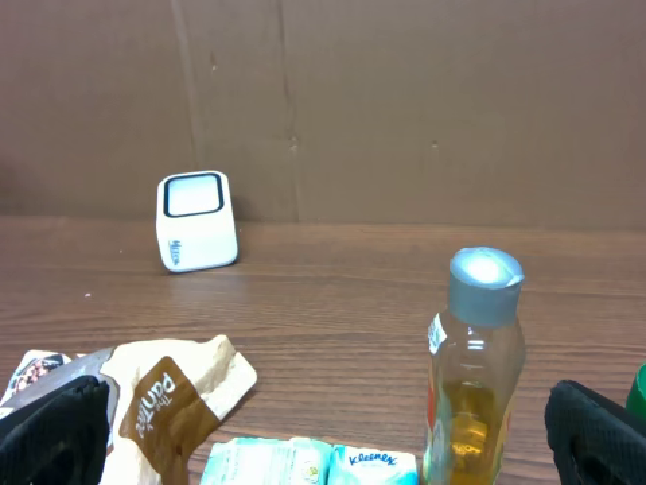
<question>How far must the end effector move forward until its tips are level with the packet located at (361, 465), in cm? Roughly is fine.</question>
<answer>Approx. 11 cm</answer>
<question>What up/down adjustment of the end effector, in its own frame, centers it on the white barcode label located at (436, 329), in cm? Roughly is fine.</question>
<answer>Down by 5 cm</answer>
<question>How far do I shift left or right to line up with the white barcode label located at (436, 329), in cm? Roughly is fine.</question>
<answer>Right by 5 cm</answer>
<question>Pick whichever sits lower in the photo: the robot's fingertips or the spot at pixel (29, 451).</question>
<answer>The spot at pixel (29, 451)</answer>
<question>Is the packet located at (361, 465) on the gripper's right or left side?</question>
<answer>Right</answer>
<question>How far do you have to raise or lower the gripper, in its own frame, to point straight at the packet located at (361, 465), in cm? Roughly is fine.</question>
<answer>Down by 15 cm</answer>
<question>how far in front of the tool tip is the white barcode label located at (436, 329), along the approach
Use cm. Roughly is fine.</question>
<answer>Approx. 10 cm</answer>
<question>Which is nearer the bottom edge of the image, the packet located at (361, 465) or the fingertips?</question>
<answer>The packet located at (361, 465)</answer>
